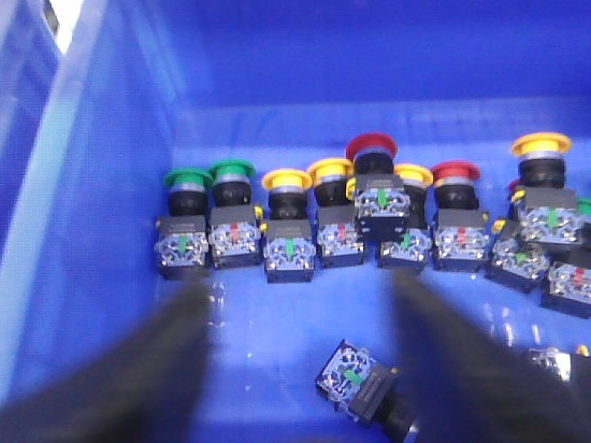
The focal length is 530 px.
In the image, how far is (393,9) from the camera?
0.364 meters

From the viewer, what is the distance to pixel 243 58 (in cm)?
40.4

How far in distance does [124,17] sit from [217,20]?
0.068 metres

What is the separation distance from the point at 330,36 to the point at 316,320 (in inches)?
8.19

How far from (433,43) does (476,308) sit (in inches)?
7.79

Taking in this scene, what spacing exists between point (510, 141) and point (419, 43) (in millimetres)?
118

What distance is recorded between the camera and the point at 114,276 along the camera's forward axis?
31.2 cm

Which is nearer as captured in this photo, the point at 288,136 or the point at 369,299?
the point at 369,299

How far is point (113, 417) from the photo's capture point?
0.230ft

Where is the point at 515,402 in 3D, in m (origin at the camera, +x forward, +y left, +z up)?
(0.073, -0.030, -0.024)

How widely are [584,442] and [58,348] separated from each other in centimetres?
23.4

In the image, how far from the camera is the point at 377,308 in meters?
0.378

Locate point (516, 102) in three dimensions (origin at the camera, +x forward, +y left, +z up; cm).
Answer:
(45.7, -19.3, 10.4)

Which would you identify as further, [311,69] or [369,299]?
[311,69]

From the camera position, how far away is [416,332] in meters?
0.103

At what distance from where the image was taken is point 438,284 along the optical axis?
0.385 metres

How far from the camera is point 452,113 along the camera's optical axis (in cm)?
45.3

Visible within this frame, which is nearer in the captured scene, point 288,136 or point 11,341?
point 11,341

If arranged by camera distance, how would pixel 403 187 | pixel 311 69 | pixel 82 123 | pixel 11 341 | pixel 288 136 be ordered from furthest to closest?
pixel 288 136
pixel 311 69
pixel 403 187
pixel 82 123
pixel 11 341

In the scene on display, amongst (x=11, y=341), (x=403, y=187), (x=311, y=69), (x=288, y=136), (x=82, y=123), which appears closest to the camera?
(x=11, y=341)

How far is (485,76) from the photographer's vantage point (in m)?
0.431

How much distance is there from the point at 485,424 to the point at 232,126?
0.401 meters

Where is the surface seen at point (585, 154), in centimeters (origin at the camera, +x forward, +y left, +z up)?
(42.9, -23.6, 5.5)
